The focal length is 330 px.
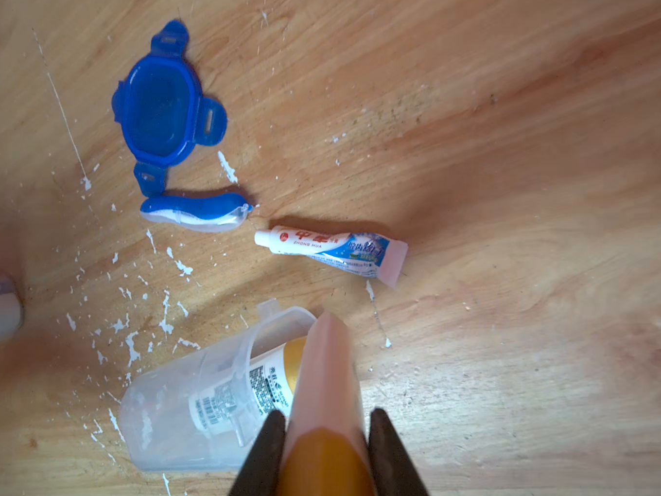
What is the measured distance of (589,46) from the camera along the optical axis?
6.27 inches

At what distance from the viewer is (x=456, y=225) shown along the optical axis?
0.624ft

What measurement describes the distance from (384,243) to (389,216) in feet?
0.057

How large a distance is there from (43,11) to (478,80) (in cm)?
42.7

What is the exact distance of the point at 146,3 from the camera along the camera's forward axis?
272 millimetres

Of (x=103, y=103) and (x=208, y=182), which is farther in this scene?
(x=103, y=103)

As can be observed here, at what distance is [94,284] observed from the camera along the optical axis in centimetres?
32.7

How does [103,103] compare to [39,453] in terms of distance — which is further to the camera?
[39,453]

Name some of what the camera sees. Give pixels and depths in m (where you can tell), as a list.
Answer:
- bottle (327, 360)
- clear tub (185, 402)
- tube (329, 249): 0.204 m

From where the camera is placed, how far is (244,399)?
0.181 m

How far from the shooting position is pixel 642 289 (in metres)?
0.159

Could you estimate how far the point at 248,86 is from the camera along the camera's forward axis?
23.9cm

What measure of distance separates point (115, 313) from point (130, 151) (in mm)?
147

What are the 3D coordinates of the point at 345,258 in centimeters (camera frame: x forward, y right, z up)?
(20.3, 0.9, -0.6)

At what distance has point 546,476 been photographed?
0.182 metres

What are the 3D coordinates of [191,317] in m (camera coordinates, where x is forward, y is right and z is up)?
(0.278, -0.119, -0.055)

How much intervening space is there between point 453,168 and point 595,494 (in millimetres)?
177

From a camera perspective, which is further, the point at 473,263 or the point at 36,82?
the point at 36,82
